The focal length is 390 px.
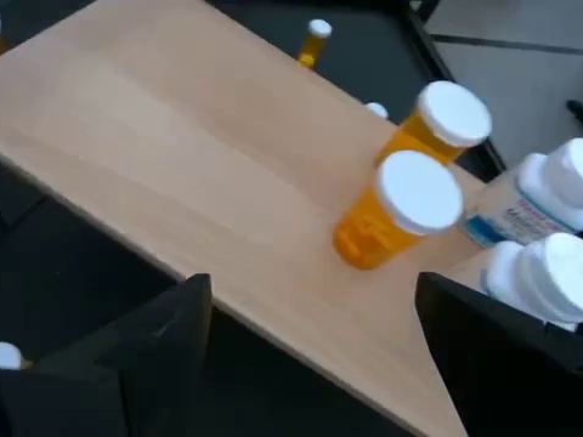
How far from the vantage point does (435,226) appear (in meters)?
0.188

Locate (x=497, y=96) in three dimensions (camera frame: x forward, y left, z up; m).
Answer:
(2.251, -1.152, 0.684)

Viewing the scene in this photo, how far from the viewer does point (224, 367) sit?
12.89 inches

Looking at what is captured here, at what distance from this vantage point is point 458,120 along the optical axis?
23.2cm

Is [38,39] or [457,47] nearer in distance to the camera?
[38,39]

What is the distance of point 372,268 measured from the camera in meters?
0.245

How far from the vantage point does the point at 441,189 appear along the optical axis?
0.200 meters

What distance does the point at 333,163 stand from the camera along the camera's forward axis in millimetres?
275

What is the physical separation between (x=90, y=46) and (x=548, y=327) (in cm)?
28.6

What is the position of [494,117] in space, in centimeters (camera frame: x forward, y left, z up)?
(215.6, -109.0, 54.4)

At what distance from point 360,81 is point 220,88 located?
0.341 metres

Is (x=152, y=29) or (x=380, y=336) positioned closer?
(x=380, y=336)

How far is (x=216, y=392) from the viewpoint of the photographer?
31.7 centimetres

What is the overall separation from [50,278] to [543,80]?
2.955 meters

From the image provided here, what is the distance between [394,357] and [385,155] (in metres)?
0.132

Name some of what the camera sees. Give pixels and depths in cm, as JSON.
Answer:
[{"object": "shelf", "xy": [164, 134], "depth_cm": 24.0}]

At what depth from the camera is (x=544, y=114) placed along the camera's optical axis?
7.673ft

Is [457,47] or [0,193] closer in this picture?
[0,193]
